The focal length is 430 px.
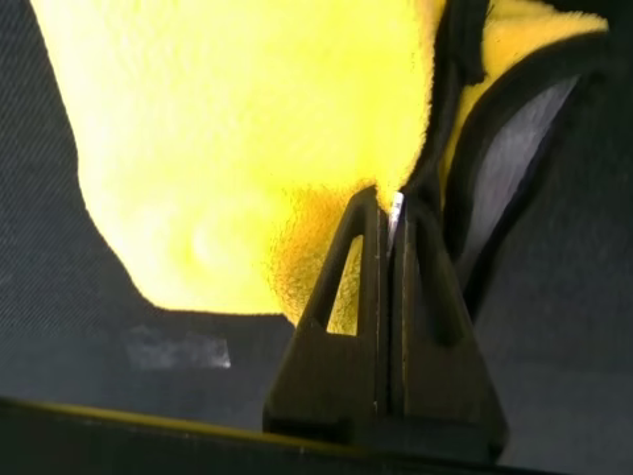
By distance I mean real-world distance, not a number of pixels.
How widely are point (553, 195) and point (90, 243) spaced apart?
0.209 metres

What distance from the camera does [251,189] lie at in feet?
0.493

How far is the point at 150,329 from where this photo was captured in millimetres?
235

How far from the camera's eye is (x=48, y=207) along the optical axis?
19.5 centimetres

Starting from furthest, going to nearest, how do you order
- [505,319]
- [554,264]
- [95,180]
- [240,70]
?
[505,319], [554,264], [95,180], [240,70]

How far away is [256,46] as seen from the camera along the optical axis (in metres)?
0.127

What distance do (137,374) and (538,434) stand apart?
10.12 inches

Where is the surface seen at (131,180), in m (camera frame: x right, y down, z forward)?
(-0.064, -0.020, 0.153)

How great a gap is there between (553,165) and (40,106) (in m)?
0.204

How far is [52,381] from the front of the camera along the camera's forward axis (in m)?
0.266

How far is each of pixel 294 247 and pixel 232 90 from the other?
55 mm

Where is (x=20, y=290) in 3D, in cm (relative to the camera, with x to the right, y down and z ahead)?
(-14.9, 2.7, 22.5)

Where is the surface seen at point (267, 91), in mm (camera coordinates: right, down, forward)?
(-15, -45, 134)

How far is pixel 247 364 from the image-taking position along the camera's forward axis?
248 millimetres

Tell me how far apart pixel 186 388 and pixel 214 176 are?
166 mm

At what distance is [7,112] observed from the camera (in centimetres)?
17.2

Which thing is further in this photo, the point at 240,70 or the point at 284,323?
the point at 284,323

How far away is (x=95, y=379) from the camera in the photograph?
0.263 meters

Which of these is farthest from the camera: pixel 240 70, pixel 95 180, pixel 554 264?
pixel 554 264

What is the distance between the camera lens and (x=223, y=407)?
273 mm

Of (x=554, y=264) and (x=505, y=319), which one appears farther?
(x=505, y=319)

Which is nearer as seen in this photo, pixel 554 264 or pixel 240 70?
pixel 240 70

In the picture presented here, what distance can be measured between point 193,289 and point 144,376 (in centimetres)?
12.4
